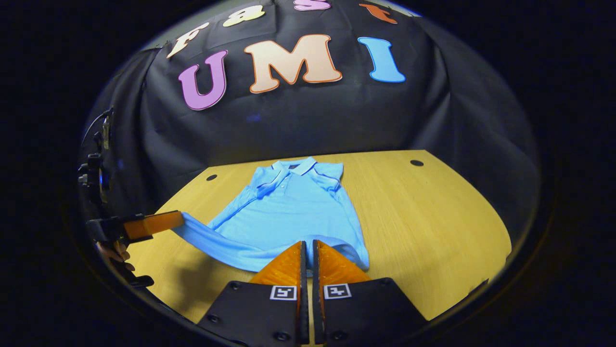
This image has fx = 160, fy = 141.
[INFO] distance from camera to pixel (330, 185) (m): 0.40
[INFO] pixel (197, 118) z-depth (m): 0.52
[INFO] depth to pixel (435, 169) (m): 0.41
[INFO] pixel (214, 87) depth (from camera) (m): 0.45
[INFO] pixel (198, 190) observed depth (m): 0.50
